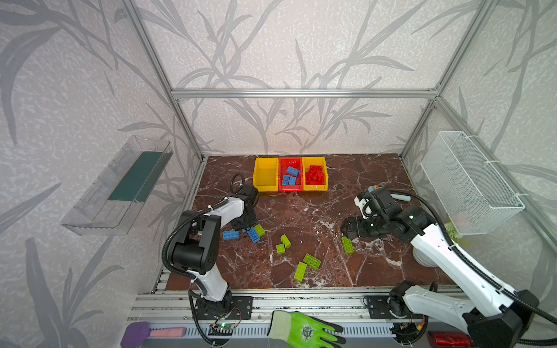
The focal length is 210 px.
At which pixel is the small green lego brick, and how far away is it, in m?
(280, 248), 0.874 m
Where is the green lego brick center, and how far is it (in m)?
(284, 239), 0.887 m
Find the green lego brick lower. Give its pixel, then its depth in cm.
(309, 259), 84.1 cm
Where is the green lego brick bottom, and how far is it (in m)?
(300, 270), 0.817 m
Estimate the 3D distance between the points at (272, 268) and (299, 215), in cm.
26.0
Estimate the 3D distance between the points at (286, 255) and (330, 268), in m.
0.183
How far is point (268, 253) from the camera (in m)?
0.879
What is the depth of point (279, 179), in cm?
103.6
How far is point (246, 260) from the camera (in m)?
0.859
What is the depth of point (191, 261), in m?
0.474
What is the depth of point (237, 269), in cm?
83.8
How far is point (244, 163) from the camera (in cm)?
120.8
